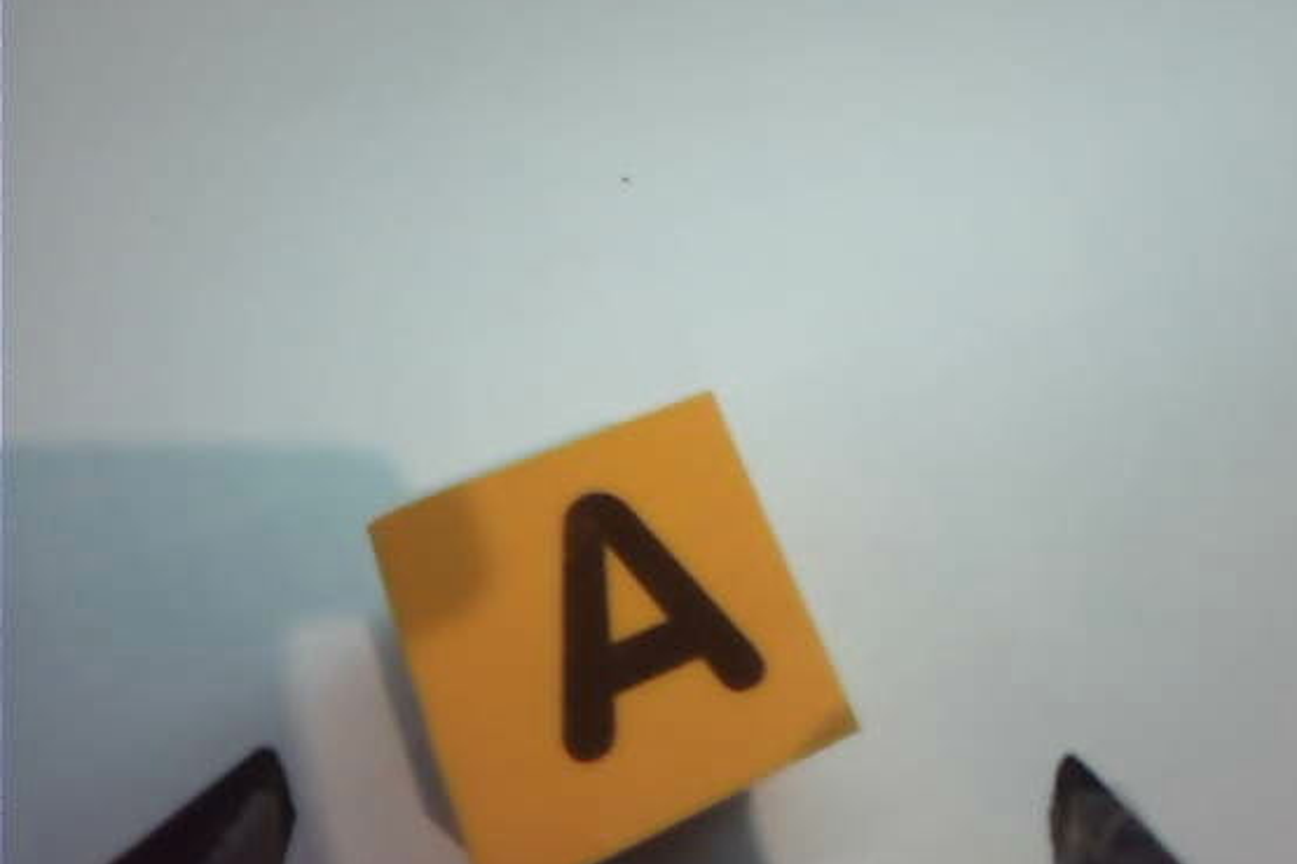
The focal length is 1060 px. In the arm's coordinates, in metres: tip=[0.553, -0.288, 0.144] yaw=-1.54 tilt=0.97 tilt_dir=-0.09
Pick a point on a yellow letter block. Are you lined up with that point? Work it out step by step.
Yellow letter block: pixel (612, 645)
Where the gripper would land if lowered vertically: (632, 817)
Error right in the image ~ -0.004 m
Error up in the image ~ 0.020 m
Image right, in the arm's axes = (cos(yaw), sin(yaw)) = (cos(-1.54), sin(-1.54)) = (0.031, -1.000)
Image up, in the arm's axes = (-sin(yaw), cos(yaw)) = (1.000, 0.031)
Move = error right * image right + error up * image up = -0.004 * (0.031, -1.000) + 0.020 * (1.000, 0.031) = (0.020, 0.005) m
Goal = tip + move = (0.553, -0.288) + (0.020, 0.005) = (0.573, -0.283) m
Distance to move = sqrt(0.020**2 + 0.005**2) = 0.021 m
Lined up (within 0.02 m)? 0.021 >= 0.02, so no
